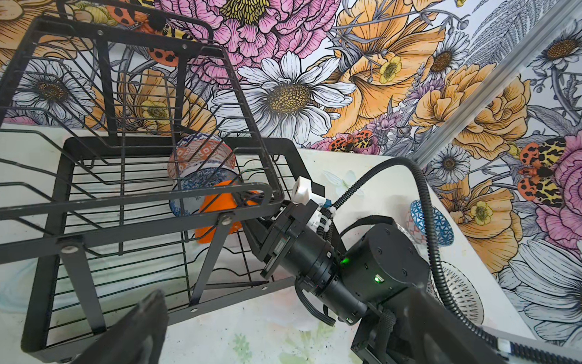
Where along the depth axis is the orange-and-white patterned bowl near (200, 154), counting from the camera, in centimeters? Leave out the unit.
39.9

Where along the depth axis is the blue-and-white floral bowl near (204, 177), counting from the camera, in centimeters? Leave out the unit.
38.0

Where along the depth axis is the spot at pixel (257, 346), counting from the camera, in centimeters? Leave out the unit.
37.1

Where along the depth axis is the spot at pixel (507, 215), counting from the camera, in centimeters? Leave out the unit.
68.7

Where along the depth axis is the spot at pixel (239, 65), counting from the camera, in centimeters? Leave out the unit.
48.2

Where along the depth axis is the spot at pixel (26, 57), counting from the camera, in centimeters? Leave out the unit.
22.0

